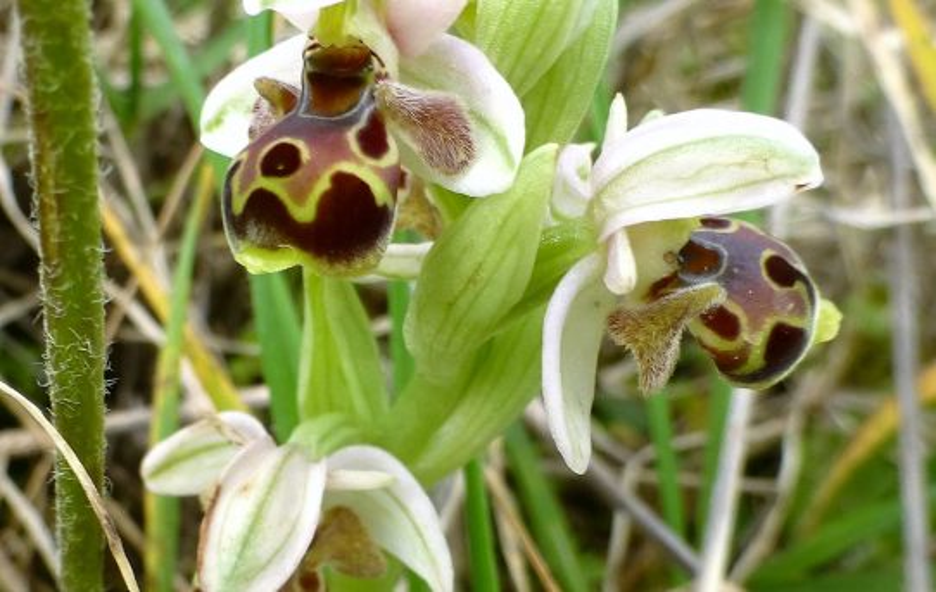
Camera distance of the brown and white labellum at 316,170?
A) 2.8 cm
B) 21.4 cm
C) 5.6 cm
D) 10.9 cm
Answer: D
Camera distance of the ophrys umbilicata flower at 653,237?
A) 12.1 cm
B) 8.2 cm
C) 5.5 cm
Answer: A
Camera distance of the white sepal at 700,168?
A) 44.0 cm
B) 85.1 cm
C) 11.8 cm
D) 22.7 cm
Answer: C
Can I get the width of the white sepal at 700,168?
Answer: 0.6 cm
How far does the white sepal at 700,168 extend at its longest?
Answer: 1.2 cm
